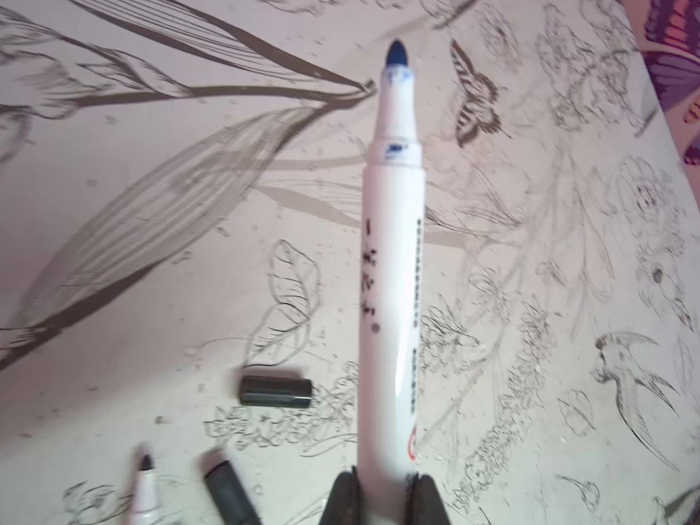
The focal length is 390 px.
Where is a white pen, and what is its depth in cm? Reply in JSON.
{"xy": [395, 177], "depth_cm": 7.7}
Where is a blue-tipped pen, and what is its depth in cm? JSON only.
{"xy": [399, 58], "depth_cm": 8.5}
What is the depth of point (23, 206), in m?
0.161
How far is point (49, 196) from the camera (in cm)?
16.6
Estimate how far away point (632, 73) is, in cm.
49.1
